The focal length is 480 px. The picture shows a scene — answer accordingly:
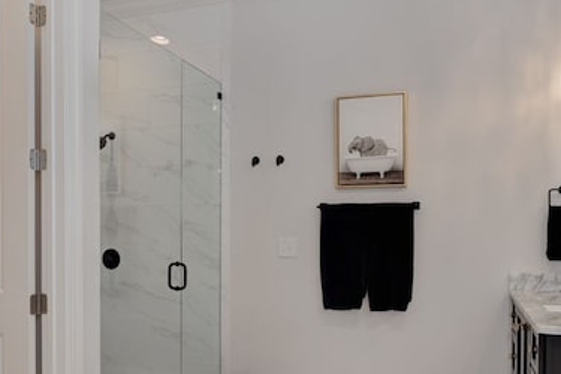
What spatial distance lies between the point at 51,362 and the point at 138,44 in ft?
5.96

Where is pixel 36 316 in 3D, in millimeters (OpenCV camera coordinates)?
(-953, 511, 1869)

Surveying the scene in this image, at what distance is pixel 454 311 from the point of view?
9.06 feet

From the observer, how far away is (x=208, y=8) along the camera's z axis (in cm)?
345

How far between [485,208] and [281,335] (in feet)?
4.96

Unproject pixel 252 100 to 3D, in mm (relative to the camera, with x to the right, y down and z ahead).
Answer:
(-186, -569, 3278)

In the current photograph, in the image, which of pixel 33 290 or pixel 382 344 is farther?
pixel 382 344

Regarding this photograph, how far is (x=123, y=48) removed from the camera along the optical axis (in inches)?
109

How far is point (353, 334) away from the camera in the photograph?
9.67 ft

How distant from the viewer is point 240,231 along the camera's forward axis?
3.25 m

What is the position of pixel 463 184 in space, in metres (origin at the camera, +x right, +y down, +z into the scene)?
(1.08, -0.01, 2.80)

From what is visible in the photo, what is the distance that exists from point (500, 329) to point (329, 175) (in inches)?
54.1

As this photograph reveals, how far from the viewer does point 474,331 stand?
2713 millimetres

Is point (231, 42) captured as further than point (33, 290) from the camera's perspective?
Yes

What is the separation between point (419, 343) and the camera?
281cm

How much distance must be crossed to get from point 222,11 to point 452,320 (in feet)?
8.33

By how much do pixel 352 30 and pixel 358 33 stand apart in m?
0.04

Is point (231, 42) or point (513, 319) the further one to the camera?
point (231, 42)

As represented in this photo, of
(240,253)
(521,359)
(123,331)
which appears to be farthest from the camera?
(240,253)

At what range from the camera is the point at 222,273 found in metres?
3.26

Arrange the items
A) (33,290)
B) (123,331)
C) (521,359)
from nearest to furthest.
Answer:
(33,290)
(521,359)
(123,331)

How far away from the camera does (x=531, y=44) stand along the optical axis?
9.00ft

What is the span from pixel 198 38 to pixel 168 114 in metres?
0.80
